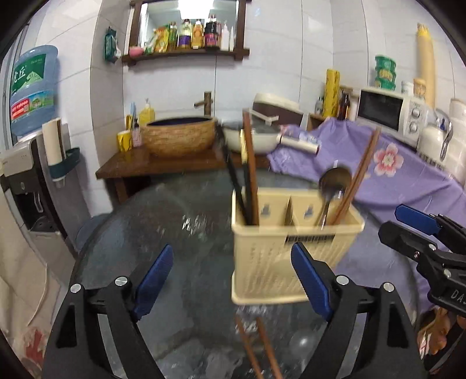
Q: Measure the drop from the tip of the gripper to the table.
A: 16.4 cm
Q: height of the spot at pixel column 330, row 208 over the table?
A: 14.6 cm
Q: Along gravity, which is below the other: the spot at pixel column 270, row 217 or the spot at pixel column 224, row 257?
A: the spot at pixel column 224, row 257
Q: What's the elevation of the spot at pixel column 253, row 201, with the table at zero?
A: 15.4 cm
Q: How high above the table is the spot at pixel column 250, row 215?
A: 13.6 cm
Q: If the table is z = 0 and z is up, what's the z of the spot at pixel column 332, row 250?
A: 12.9 cm
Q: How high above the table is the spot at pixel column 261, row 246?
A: 13.9 cm
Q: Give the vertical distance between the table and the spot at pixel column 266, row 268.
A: 10.1 cm
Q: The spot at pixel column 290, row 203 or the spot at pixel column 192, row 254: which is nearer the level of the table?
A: the spot at pixel column 192, row 254
